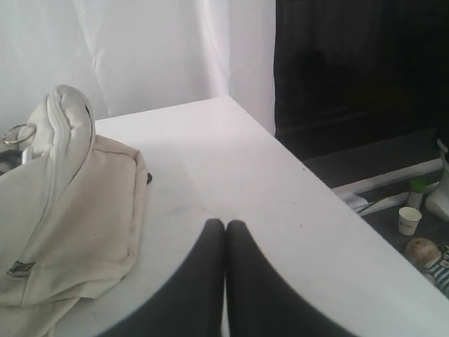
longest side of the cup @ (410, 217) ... 98 mm
